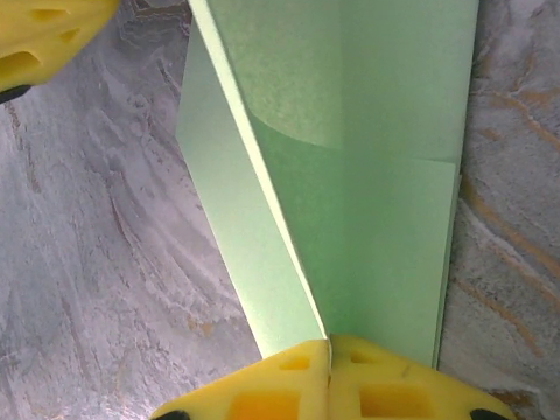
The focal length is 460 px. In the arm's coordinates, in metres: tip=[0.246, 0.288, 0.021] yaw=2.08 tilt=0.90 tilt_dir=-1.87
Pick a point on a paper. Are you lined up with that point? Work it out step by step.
Paper: at (393, 83)
Going straight down, the gripper lands at: (347, 356)
Offset right in the picture: about 0.020 m
Offset up in the picture: about 0.053 m
Picture right, in the arm's axes = (cos(yaw), sin(yaw)) = (cos(2.08), sin(2.08)) = (-0.487, 0.873)
Picture up, in the arm's axes = (-sin(yaw), cos(yaw)) = (-0.873, -0.487)
Move = offset right * picture right + offset up * picture up = 0.020 * (-0.487, 0.873) + 0.053 * (-0.873, -0.487) = (-0.056, -0.008) m
New position = tip + move = (0.246, 0.288) + (-0.056, -0.008) = (0.190, 0.280) m
Distance to move = sqrt((-0.056)^2 + (-0.008)^2) = 0.057 m
Lined up (within 0.02 m)? 0.057 >= 0.02, so no
